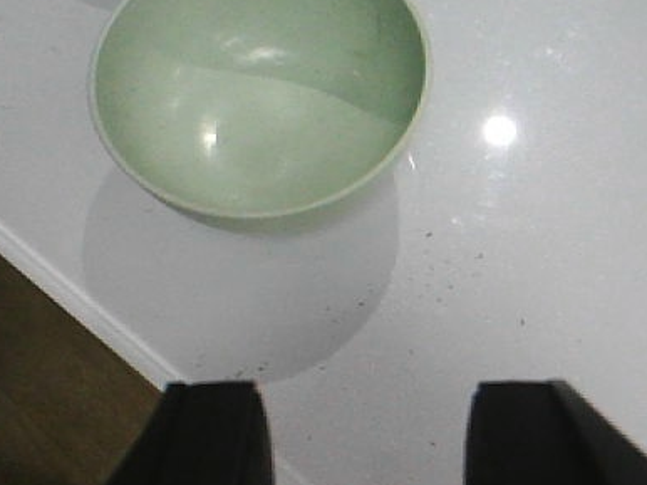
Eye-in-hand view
the spot at pixel (x=109, y=448) depth value (m) = 1.080
sensor-to-spot at pixel (x=357, y=331) distance (m) = 0.337
the spot at pixel (x=0, y=385) depth from viewpoint (m) = 1.122
depth offset the spot at pixel (x=39, y=36) relative to the spot at pixel (x=180, y=465) (m) = 0.315
depth at the spot at pixel (x=171, y=163) (m) = 0.347
the spot at pixel (x=176, y=365) depth estimate (m) = 0.335
